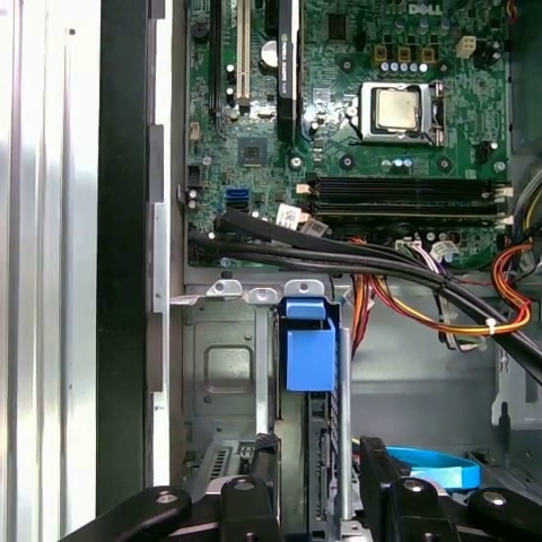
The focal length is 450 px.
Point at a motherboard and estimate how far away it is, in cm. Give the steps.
Position in the image: (348, 117)
Edges: (189, 133), (507, 133)
Apparent size = 507 - 189 = 318 px
Physical size: about 24.6 cm
Depth = focal length * physical size / apparent size = 450 * 24.6 / 318 = 34.8 cm
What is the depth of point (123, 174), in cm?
17.4
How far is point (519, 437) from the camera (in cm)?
33.5
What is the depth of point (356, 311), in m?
0.280
